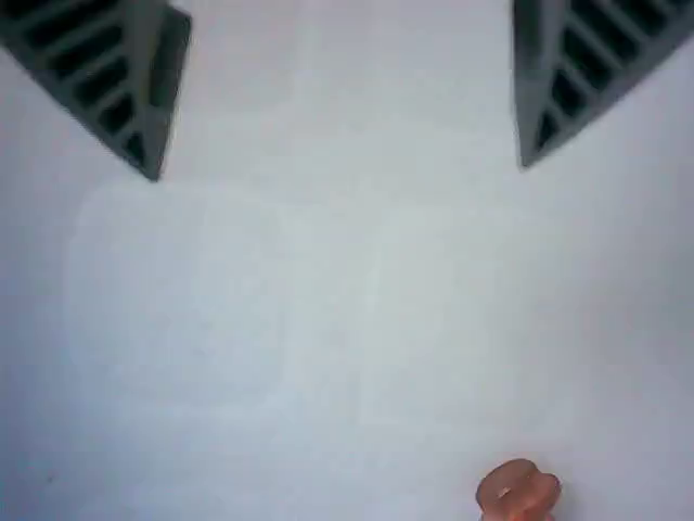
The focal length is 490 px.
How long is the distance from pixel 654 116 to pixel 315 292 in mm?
190

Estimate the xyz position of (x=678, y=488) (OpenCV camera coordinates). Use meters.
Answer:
(0.167, 0.114, 0.238)

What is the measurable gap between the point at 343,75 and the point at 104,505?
237mm

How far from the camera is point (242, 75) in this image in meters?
0.24

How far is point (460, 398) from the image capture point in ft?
0.79

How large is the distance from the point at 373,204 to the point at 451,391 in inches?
3.87

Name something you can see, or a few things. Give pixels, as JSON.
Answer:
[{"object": "little copper-coloured bolt", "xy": [519, 491]}]

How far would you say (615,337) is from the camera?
9.50 inches

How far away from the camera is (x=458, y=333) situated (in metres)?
0.24

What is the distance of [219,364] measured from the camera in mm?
239

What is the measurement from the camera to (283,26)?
0.804ft

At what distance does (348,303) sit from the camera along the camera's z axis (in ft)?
0.79

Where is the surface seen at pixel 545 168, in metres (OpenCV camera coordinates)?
(0.104, -0.042, 0.244)

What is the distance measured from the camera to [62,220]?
0.24 metres

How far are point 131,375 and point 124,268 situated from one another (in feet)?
0.17
